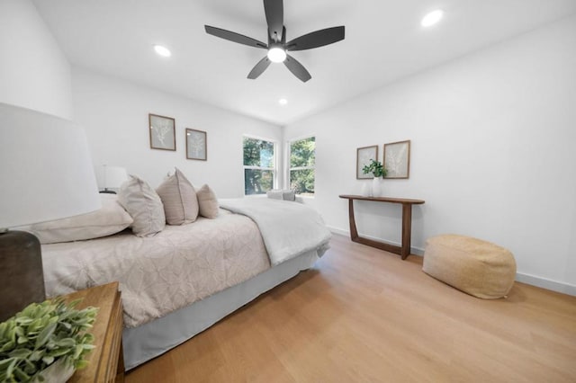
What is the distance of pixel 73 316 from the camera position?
1.43 feet

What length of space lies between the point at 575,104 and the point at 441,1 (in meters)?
1.53

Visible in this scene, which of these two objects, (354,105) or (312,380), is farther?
(354,105)

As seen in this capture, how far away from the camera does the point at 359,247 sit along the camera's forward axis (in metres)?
2.73

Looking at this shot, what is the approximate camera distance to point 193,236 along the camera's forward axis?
1178mm

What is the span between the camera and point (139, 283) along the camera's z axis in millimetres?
930

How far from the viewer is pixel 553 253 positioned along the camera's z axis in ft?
5.56

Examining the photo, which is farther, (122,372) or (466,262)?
(466,262)

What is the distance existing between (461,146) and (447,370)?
2.25 m

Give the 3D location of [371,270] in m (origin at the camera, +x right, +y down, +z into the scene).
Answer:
(0.98, 0.93, 2.07)

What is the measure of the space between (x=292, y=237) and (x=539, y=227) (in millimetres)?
2457

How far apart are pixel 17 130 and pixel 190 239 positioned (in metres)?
0.87

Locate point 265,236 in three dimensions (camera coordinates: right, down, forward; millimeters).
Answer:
(-185, 381, 1479)

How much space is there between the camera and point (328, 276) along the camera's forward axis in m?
1.94

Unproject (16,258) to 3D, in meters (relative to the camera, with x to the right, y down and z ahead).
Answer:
(-0.73, 0.18, 0.47)

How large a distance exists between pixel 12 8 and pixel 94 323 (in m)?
2.33

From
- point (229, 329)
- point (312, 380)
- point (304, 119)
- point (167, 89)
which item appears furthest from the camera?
point (304, 119)

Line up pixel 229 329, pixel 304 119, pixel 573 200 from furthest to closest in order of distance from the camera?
pixel 304 119
pixel 573 200
pixel 229 329

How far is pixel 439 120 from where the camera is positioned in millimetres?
2266

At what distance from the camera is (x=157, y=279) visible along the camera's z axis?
0.98m

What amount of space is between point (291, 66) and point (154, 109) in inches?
89.6

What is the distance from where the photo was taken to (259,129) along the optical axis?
4105mm
